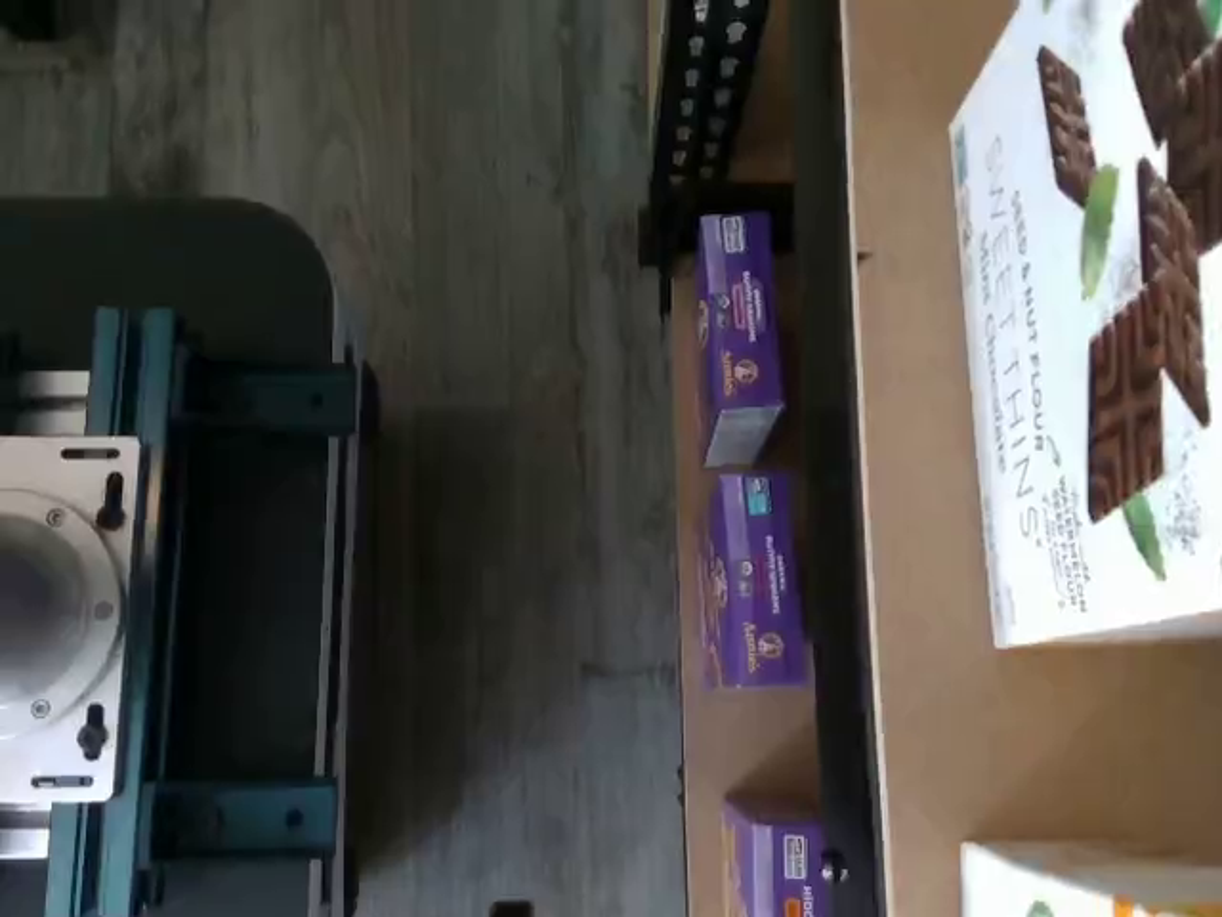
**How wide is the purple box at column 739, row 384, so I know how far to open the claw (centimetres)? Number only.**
5.7

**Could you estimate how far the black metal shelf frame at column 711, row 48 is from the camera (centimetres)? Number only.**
73.6

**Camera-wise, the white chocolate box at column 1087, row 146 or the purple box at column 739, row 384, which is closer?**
white chocolate box

